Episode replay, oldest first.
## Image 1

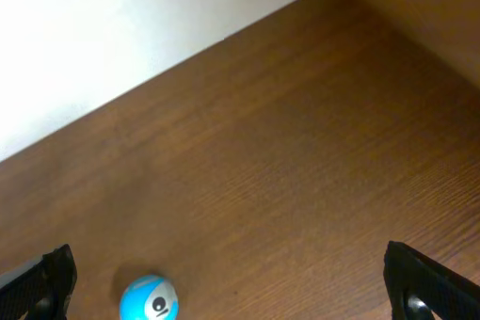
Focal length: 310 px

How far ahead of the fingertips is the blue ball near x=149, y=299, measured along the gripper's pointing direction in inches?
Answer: Still 5.2 in.
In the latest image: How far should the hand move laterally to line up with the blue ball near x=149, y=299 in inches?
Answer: Looks like 2.8 in left.
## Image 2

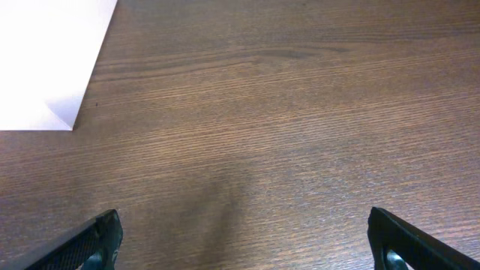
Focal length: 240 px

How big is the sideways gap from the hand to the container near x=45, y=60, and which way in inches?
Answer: 5.8 in left to line up with the container near x=45, y=60.
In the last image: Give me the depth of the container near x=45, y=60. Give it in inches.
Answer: Approximately 7.2 in.
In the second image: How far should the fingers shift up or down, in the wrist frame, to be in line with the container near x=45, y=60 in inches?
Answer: Looks like 1.8 in up.
